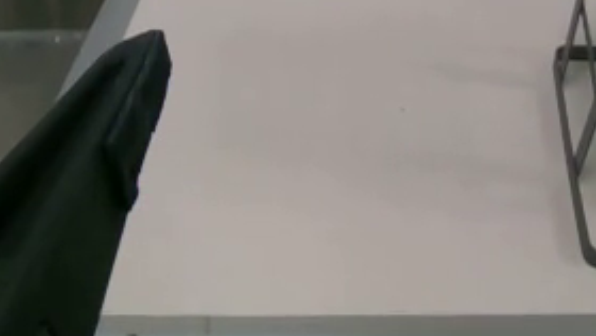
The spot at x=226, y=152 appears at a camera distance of 38.9 cm.
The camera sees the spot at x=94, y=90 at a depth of 11.2 cm.
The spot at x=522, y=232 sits 33.7 cm from the camera.
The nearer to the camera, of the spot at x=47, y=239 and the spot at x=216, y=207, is the spot at x=47, y=239.
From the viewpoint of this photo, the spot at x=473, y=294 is 31.8 cm away.
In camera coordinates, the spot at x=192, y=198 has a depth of 37.0 cm.
